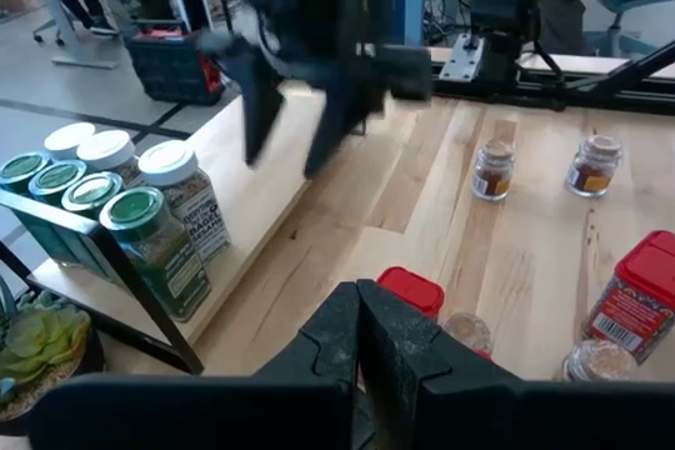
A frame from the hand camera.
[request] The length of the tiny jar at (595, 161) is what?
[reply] Along its longest axis, the tiny jar at (595, 161) measures 6.5 cm.
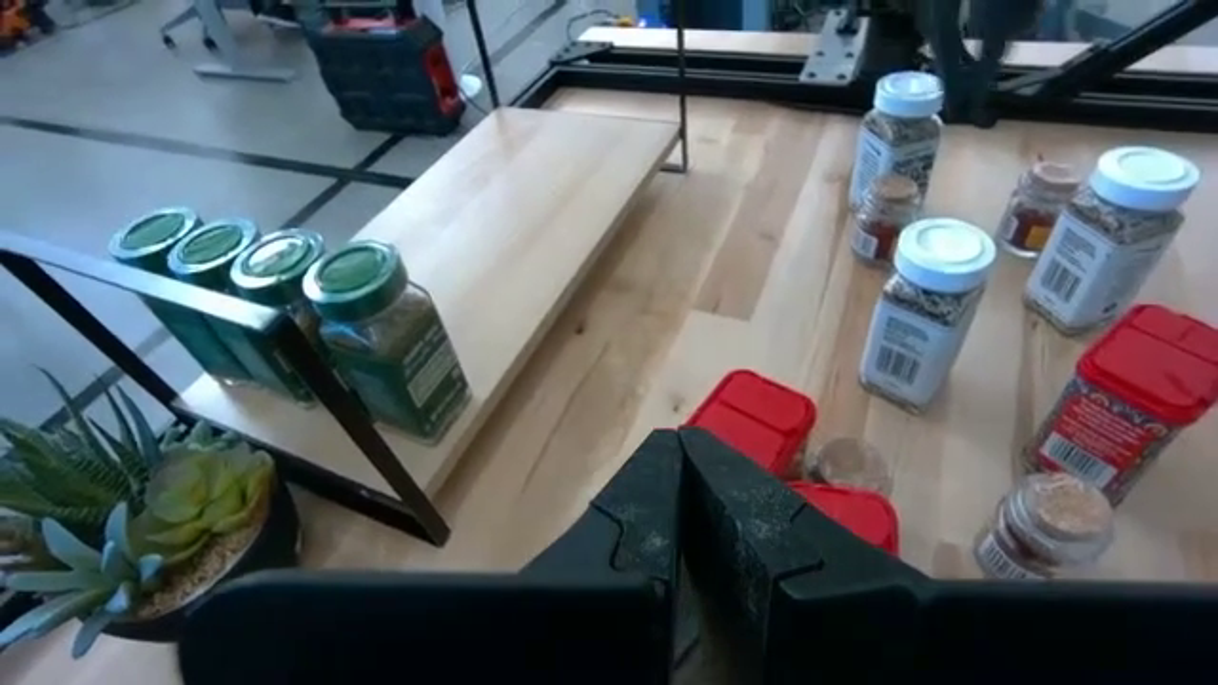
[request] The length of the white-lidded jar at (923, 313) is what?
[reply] Along its longest axis, the white-lidded jar at (923, 313) measures 11.0 cm.
